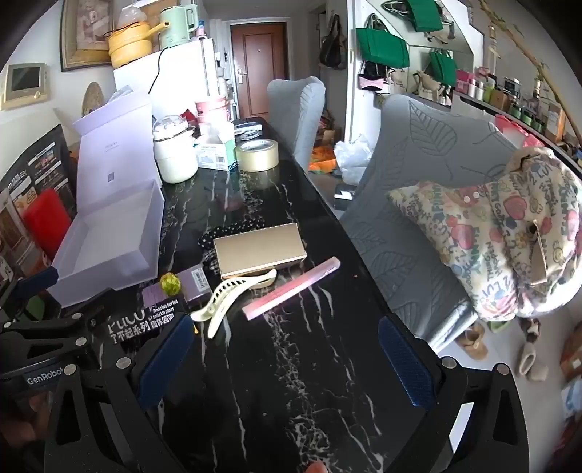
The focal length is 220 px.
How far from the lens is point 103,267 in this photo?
9.11 inches

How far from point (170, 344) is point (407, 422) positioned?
0.709ft

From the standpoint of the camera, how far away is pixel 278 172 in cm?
48.2

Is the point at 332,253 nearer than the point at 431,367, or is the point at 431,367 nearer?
the point at 431,367

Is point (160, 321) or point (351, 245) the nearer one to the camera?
point (160, 321)

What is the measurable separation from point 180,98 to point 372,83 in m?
1.431

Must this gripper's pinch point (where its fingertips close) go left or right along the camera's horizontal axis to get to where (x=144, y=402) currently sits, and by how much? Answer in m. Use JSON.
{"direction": "left", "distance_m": 0.049}

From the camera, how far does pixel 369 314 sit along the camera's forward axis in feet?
0.770

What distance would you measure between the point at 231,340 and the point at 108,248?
31.5cm

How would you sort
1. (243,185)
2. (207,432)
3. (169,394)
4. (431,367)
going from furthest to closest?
(243,185) > (169,394) > (207,432) > (431,367)

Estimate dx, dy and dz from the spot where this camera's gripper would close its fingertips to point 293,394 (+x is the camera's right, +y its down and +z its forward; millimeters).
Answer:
(5, 100, 48)

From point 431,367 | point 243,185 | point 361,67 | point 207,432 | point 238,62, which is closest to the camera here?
point 431,367

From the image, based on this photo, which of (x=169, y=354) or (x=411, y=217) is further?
(x=411, y=217)

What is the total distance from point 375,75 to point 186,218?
1891 mm

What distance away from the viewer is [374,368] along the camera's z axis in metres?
0.189

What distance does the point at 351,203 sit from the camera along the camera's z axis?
1.786 feet

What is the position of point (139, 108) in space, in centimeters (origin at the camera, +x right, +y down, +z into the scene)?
(-36.0, -34.4, 38.0)

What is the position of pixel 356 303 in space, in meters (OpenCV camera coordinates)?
(0.081, 0.064, 0.245)

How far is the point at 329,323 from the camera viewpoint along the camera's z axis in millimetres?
231

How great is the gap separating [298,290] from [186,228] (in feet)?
0.740

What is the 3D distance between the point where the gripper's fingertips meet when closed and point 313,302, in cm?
12.7

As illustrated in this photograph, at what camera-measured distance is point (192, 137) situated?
19.62 inches

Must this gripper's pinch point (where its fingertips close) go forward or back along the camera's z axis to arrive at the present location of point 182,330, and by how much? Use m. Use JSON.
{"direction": "back", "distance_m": 0.035}

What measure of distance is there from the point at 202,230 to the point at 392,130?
17.08 inches

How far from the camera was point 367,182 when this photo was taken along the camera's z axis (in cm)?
48.6

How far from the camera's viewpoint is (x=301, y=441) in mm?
143

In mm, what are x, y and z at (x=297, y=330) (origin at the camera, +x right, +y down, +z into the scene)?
(12, 87, 226)
